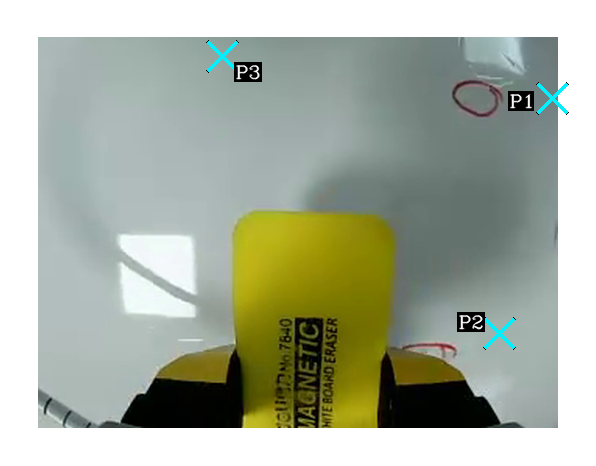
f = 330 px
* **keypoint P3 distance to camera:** 15.6 centimetres
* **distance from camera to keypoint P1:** 15.9 centimetres
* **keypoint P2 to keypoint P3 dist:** 23.6 centimetres
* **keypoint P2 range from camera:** 17.6 centimetres
